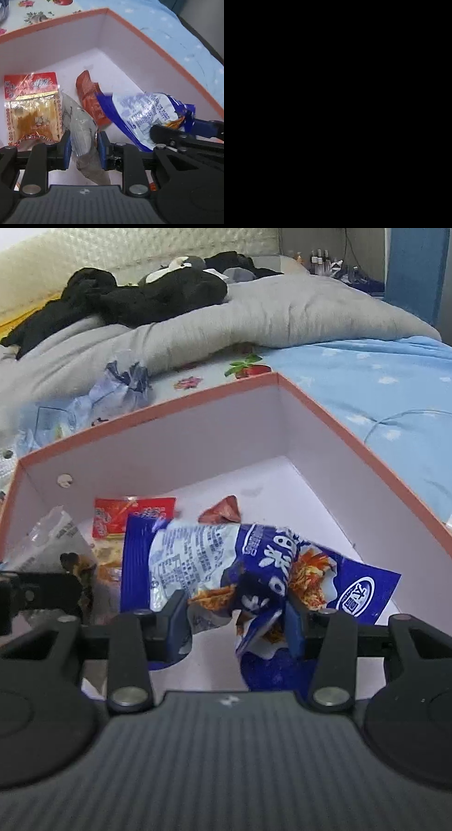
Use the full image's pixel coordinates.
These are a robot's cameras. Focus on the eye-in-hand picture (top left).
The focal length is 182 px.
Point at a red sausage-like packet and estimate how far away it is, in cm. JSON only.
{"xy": [91, 96], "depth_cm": 31.8}
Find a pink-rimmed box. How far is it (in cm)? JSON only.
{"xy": [47, 23], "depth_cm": 29.4}
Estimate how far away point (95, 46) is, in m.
0.434
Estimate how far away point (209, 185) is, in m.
0.053
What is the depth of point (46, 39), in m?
0.320
